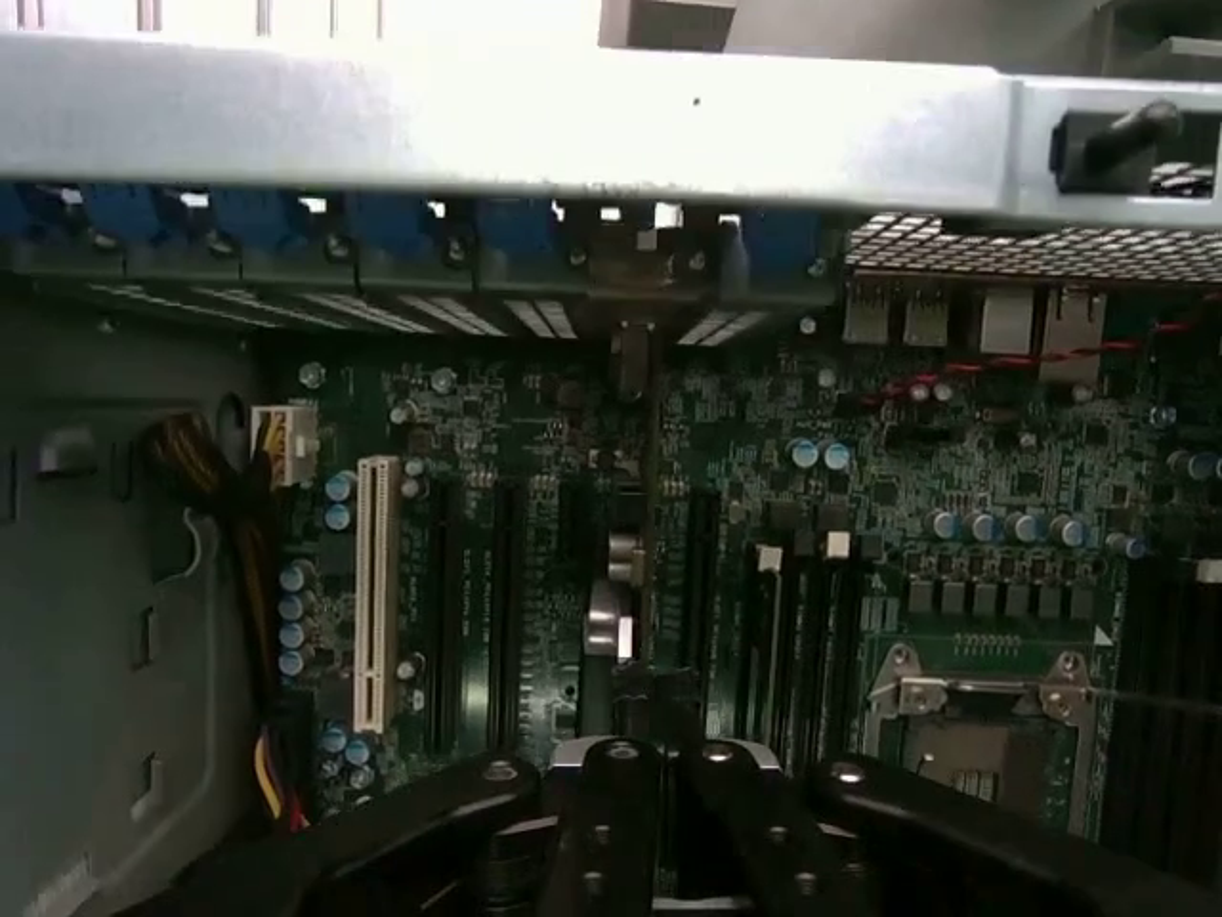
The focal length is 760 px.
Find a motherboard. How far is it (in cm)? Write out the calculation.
Pixel: (875, 516)
Edge pixels: (286, 541), (1143, 562)
Apparent size = √((1143 - 286)² + (562 - 541)²) = 857 px
Real size ≈ 27.6 cm
Distance = focal length × real size / apparent size = 760 × 27.6 / 857 = 24.5 cm
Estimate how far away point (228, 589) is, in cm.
22.4
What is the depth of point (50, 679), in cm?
15.4
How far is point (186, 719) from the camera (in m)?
0.206
